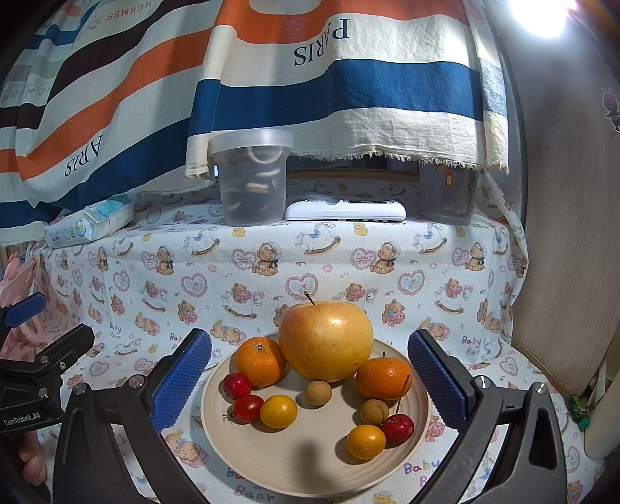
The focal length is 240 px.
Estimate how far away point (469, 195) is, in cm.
24.2
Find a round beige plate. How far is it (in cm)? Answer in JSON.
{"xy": [303, 465], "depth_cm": 12.7}
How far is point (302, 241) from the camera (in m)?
0.253
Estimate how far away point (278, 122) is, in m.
0.297
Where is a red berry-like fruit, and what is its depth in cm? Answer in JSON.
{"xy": [236, 385], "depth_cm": 18.1}
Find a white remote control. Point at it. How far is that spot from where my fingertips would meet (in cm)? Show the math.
Where the fingertips would meet: at (312, 327), depth ≈ 12.9 cm
White remote control: at (344, 211), depth ≈ 26.0 cm
Forward = object depth - fingertip depth = 26.0 - 12.9 = 13.1 cm
Right of the fingertips ≈ 3.7 cm
Down from the fingertips ≈ -9.2 cm
Distance = sqrt(forward^2 + right^2 + down^2) = sqrt(13.1^2 + 3.7^2 + (-9.2)^2) = 16.4 cm
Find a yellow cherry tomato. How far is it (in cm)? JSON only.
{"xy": [278, 411], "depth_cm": 15.7}
